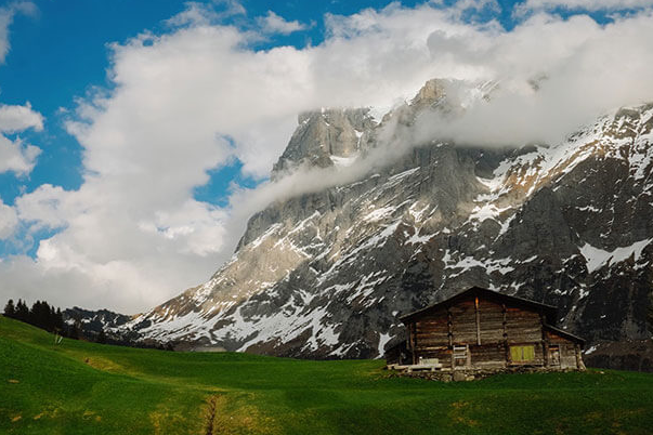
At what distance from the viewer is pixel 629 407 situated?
37.8m

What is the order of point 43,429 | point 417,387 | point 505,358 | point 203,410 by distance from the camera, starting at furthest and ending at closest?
point 505,358 → point 417,387 → point 203,410 → point 43,429

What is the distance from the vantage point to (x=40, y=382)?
146ft

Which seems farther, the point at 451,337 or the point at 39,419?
the point at 451,337

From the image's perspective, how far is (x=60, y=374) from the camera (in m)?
47.3

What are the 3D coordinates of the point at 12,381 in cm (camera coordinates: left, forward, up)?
(2199, 4278, -1151)

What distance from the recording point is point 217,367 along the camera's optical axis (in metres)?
74.5

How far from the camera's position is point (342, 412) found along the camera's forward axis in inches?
1635

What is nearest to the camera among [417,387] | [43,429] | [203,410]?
[43,429]

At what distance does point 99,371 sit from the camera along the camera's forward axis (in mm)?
55512

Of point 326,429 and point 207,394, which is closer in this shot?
point 326,429

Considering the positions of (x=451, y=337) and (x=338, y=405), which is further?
(x=451, y=337)

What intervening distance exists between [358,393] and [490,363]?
19386 mm

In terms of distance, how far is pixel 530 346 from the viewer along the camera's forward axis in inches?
2533

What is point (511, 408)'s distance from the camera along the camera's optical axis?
133 feet

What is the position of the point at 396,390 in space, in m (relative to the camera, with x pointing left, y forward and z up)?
(-6.14, 53.82, -15.11)

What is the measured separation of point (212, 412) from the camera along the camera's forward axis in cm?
4243

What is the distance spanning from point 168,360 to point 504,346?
4076 centimetres

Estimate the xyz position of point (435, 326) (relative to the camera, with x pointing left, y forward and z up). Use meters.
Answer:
(-11.84, 66.74, -11.82)

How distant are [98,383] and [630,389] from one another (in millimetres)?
38984

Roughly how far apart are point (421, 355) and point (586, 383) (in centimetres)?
1704

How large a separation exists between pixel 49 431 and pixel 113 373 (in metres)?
21.3

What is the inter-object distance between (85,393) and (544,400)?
32.1 metres
